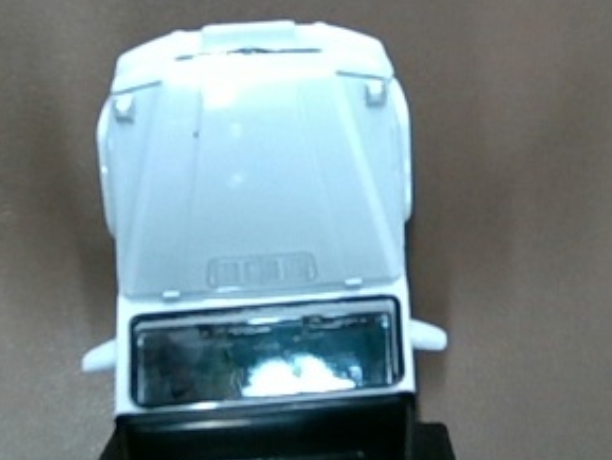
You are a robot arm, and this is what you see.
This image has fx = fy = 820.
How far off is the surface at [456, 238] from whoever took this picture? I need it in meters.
0.167 meters

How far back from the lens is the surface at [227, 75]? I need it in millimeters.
127 millimeters

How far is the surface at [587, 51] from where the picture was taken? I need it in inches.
6.2 inches

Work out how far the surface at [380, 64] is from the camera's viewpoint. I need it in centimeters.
13.4 centimeters

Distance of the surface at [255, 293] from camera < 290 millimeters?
Yes

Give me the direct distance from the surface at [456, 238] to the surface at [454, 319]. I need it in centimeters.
1.8 centimeters

